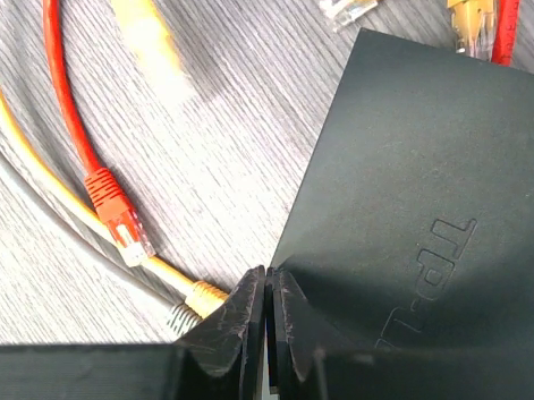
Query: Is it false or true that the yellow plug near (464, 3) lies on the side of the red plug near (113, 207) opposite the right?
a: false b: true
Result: a: false
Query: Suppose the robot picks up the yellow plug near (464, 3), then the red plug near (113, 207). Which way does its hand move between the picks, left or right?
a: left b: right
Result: a: left
